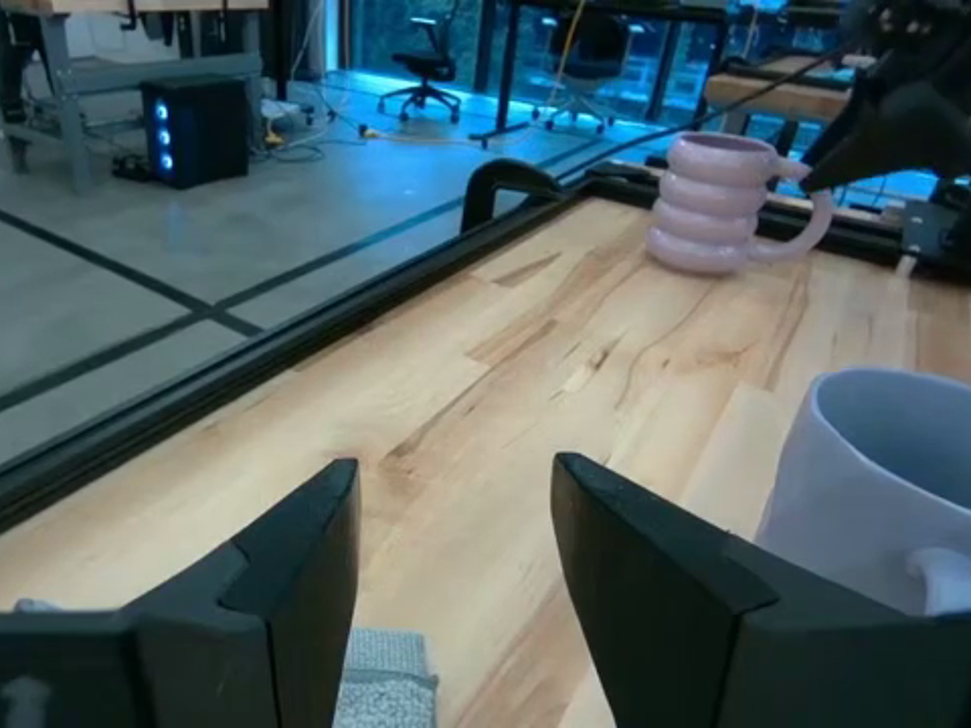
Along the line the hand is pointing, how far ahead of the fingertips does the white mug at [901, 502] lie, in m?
About 0.067 meters along the axis.
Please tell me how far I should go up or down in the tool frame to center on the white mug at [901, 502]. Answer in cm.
The gripper should go 4.5 centimeters down.
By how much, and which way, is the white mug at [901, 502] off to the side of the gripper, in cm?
My estimate is 13.7 centimeters right.
